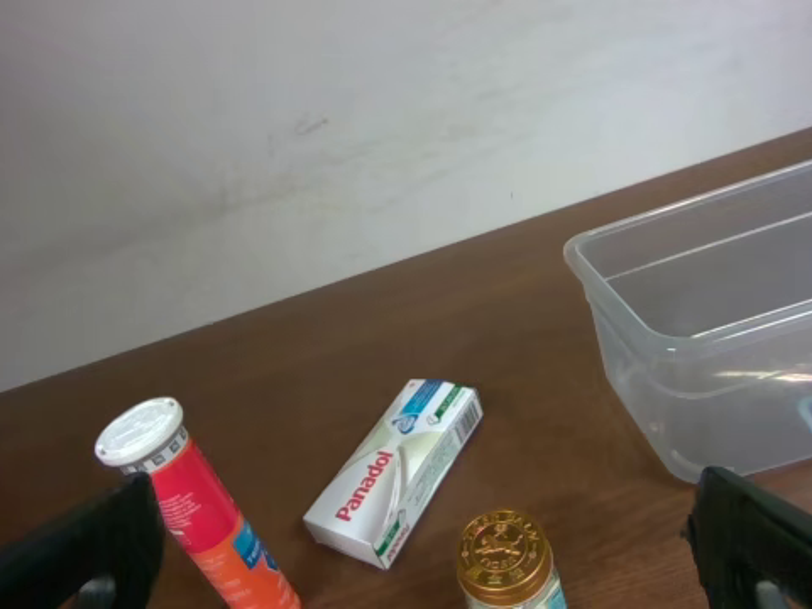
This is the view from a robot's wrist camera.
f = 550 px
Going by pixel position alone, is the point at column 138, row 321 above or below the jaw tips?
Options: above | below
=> above
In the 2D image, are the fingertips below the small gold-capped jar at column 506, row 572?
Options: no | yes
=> no
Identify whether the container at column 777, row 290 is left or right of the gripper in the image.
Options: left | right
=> right
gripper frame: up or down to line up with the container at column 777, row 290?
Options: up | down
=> down
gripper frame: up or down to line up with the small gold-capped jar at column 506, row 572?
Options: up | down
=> down
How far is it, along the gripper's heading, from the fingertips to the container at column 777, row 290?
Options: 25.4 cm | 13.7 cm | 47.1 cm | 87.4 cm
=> 25.4 cm
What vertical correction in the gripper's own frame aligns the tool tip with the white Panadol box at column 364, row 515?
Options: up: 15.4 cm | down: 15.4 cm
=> down: 15.4 cm
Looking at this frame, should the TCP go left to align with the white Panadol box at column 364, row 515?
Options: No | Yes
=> Yes
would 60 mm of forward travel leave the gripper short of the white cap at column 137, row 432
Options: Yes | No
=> Yes
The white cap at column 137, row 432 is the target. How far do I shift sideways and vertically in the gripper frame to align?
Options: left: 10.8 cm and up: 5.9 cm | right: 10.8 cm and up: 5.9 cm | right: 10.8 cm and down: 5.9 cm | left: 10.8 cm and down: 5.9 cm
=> left: 10.8 cm and down: 5.9 cm
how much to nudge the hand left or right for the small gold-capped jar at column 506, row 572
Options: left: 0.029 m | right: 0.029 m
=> right: 0.029 m
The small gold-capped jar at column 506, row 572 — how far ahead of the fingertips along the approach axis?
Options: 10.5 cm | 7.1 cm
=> 7.1 cm
